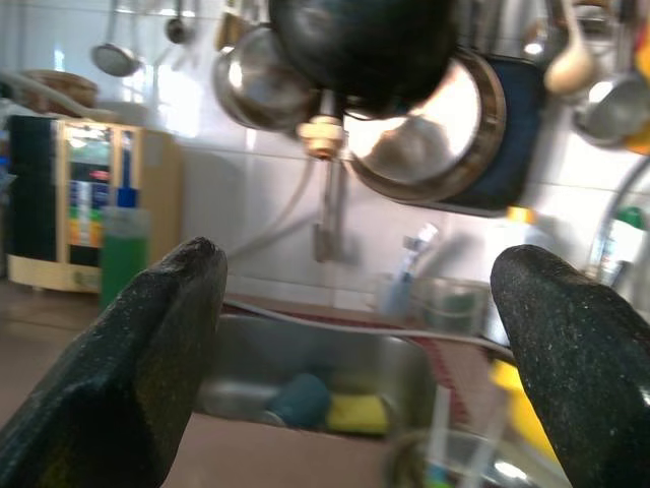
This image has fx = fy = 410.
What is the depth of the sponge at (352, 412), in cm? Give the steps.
Real size ≈ 9.3 cm
Opposite edges: (330, 411), (387, 415)
Apparent size = √((387 - 330)² + (415 - 411)²) = 57 px
Depth = focal length × real size / apparent size = 410 × 9.3 / 57 = 66.9 cm
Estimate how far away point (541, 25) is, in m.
0.650
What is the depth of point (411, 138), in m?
0.643
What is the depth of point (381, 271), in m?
0.747
